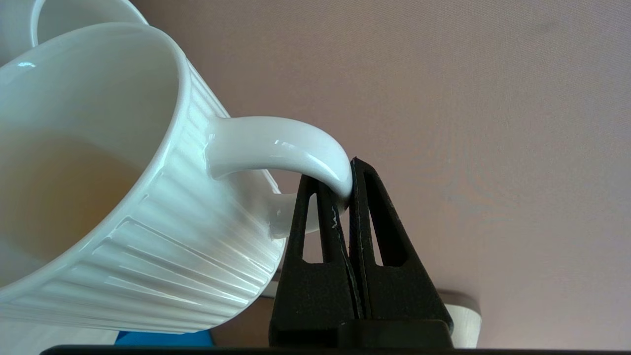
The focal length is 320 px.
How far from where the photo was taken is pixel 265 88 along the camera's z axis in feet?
1.140

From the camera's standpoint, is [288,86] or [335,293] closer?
[335,293]

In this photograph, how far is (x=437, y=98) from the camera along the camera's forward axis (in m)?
0.305

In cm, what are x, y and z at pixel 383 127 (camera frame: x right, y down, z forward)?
(7.2, -5.5, 34.5)

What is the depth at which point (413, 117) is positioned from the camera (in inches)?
12.92

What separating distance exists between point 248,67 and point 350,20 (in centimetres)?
11.6

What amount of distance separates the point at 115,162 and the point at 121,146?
0.036 feet

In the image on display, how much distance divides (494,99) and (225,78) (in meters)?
0.272

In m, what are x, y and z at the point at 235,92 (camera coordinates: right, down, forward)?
(-0.093, -0.097, 0.358)

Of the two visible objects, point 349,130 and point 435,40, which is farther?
point 349,130

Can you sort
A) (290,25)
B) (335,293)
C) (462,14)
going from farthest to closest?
(290,25) → (462,14) → (335,293)

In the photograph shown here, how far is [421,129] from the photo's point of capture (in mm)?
335

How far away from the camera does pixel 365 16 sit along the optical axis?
278 millimetres

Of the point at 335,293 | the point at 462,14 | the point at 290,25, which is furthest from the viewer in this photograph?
the point at 290,25

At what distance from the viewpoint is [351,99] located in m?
0.334

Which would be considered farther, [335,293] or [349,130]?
[349,130]

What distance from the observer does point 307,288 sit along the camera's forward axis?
7.8 cm

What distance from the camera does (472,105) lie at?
29.7cm

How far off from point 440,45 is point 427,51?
1.2 cm

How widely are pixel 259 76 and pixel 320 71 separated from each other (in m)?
0.068

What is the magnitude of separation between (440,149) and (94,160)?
12.13 inches

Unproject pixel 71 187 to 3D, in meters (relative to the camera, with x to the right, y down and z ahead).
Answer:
(-0.107, 0.004, 0.137)

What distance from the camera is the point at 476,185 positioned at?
0.354 meters
